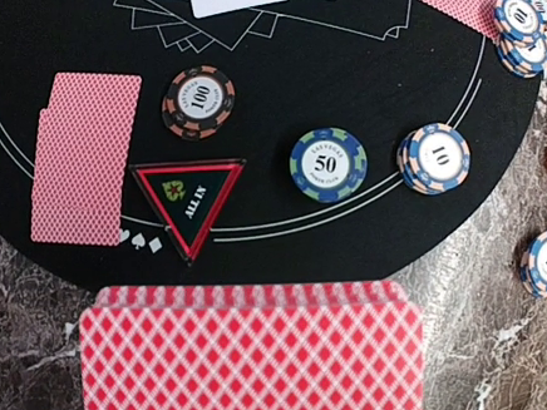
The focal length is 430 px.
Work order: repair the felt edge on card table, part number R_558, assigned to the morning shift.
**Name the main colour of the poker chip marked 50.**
The chip marked 50 is mainly blue and green around a white centre.

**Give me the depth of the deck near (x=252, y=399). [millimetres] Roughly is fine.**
69 millimetres

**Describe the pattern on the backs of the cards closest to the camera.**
They have a red and white criss-cross diamond pattern.

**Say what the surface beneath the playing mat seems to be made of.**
It seems to be made of marble or a marble-look stone.

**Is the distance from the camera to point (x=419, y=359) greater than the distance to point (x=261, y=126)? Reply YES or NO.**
NO

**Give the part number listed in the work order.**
The part number is R_558.

